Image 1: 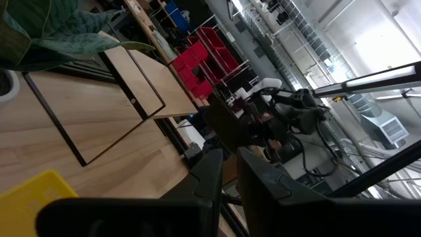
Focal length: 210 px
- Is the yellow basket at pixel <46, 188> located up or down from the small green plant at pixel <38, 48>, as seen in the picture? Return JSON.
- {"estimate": "down"}
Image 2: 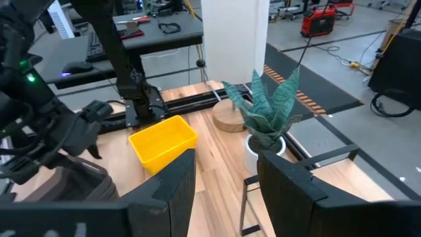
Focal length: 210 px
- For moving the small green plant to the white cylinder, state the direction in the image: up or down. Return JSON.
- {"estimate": "up"}
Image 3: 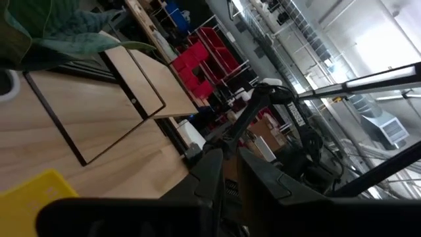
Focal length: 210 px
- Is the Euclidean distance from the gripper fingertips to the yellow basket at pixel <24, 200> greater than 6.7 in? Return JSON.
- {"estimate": true}
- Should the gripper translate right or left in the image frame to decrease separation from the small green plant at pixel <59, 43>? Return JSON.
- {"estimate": "left"}
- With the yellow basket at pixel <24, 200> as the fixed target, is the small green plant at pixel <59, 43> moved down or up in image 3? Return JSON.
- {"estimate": "down"}
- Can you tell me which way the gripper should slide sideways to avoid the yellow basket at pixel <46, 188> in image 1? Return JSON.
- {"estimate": "right"}
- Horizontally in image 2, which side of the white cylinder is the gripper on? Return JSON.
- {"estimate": "left"}
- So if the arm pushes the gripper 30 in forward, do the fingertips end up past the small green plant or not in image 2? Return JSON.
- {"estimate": true}
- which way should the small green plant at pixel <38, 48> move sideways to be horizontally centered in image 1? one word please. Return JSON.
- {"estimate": "right"}
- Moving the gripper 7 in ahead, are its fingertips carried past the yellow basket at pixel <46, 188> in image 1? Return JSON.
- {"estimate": true}
